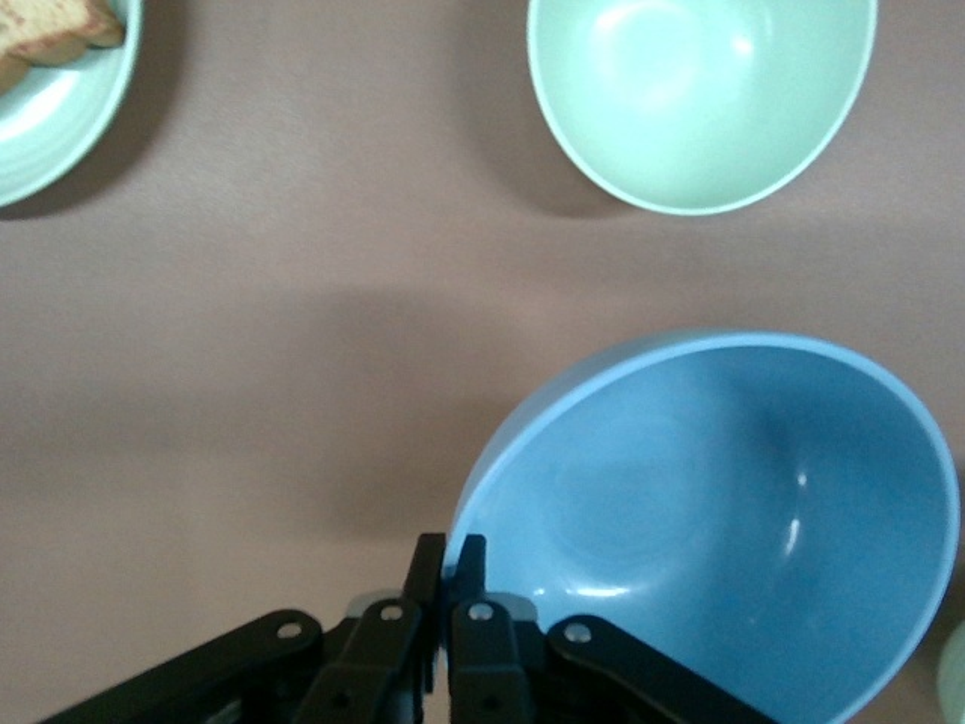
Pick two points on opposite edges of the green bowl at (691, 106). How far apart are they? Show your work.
Real span ≈ 12.4 cm
Opposite edges: (542, 107), (849, 107)
Span in pixels = 849 - 542 = 307 px
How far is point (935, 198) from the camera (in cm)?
30.2
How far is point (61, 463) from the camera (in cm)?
30.5
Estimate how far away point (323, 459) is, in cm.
31.4
